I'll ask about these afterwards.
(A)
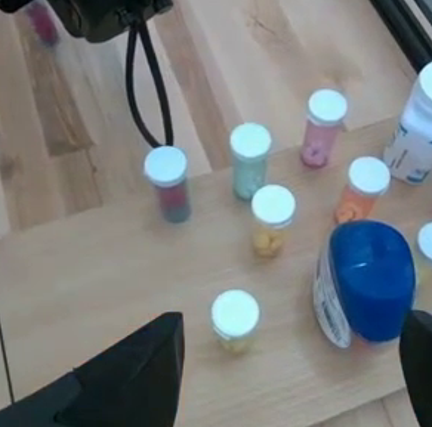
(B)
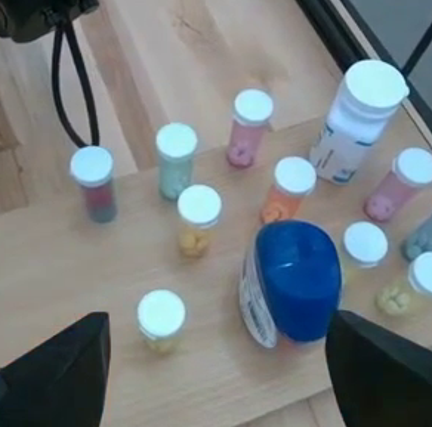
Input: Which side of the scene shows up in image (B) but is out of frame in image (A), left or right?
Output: right
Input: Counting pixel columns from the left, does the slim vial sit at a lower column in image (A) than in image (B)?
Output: no
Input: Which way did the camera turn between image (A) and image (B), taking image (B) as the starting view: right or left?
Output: left
